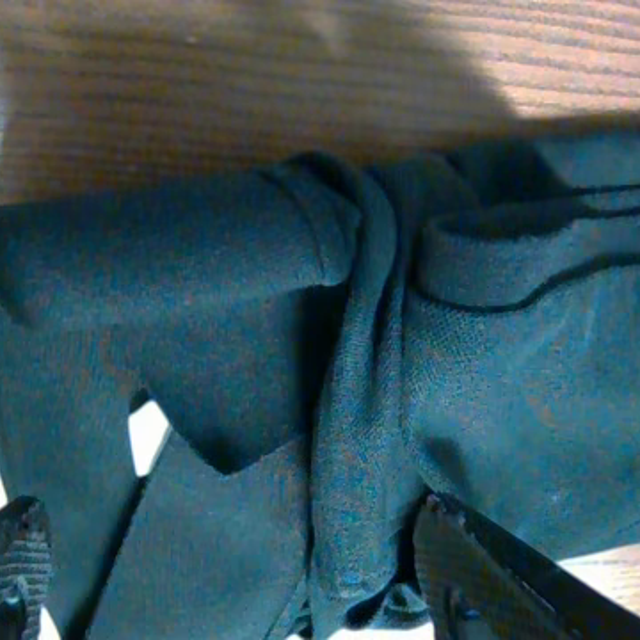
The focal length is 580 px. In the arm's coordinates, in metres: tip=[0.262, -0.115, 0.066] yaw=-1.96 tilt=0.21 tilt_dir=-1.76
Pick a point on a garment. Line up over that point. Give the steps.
Garment: pixel (482, 322)
Spot straight below the gripper: (189, 377)
Gap right in the picture ≈ 0.067 m
Gap up in the picture ≈ 0.015 m
Picture right, in the arm's axes = (cos(yaw), sin(yaw)) = (cos(-1.96), sin(-1.96)) = (-0.379, -0.925)
Picture up, in the arm's axes = (-sin(yaw), cos(yaw)) = (0.925, -0.379)
Move = gap right * picture right + gap up * picture up = 0.067 * (-0.379, -0.925) + 0.015 * (0.925, -0.379) = (-0.012, -0.068) m
Goal = tip + move = (0.262, -0.115) + (-0.012, -0.068) = (0.250, -0.183) m
Length of the move = sqrt((-0.012)^2 + (-0.068)^2) = 0.069 m
Lined up before the move (within 0.02 m)? 0.069 >= 0.02, so no
